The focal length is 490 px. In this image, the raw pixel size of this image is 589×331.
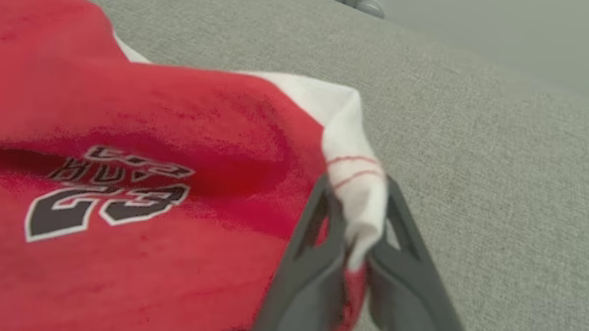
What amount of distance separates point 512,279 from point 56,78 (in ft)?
0.602

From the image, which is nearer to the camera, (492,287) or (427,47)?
(492,287)

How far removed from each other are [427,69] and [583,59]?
1.243 feet

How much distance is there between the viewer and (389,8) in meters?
0.640

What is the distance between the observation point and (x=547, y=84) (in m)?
0.336

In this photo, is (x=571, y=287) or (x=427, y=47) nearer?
(x=571, y=287)

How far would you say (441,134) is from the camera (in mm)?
259

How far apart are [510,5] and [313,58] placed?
0.401m

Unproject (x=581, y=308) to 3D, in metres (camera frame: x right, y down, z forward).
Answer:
(0.120, 0.060, 0.196)

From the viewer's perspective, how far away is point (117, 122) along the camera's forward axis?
0.130m

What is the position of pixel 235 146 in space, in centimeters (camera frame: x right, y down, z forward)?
(-1.5, -0.5, 12.7)

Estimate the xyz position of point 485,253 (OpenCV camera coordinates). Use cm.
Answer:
(8.3, 3.8, 20.8)

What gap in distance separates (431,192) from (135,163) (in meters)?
0.141

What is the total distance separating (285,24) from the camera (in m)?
0.313

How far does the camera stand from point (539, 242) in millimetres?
217

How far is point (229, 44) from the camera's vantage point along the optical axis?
281 mm

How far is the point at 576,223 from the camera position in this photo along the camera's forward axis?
0.229 meters

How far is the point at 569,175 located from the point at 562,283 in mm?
76

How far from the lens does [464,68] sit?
32.8 centimetres

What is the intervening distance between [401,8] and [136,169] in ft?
1.863
